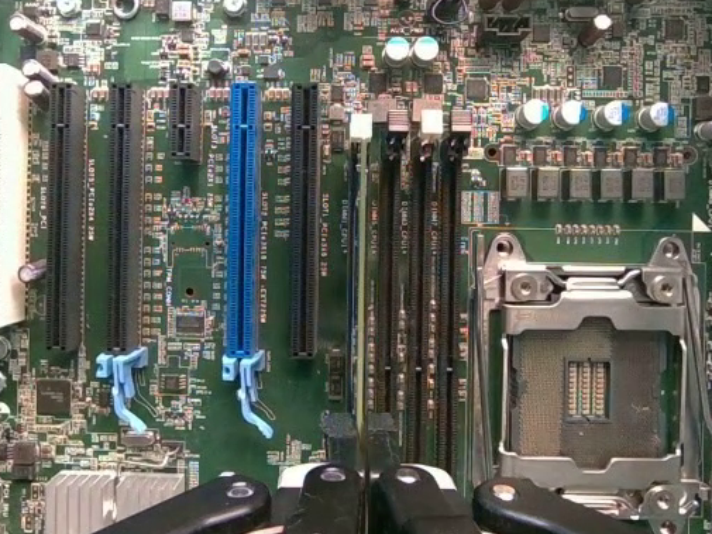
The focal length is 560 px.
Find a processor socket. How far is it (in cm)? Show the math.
Position in the image: (585, 367)
Edges: (473, 383), (708, 389)
Size in the image = √((708 − 473)² + (389 − 383)²) = 235 px
Real size ≈ 7.8 cm
Distance from the camera = focal length × real size ÷ size in the image = 560 × 7.8 ÷ 235 = 18.6 cm
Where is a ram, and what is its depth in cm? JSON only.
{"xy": [354, 293], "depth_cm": 18.5}
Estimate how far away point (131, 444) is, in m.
0.190
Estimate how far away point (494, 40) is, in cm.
18.7
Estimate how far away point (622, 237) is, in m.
0.188
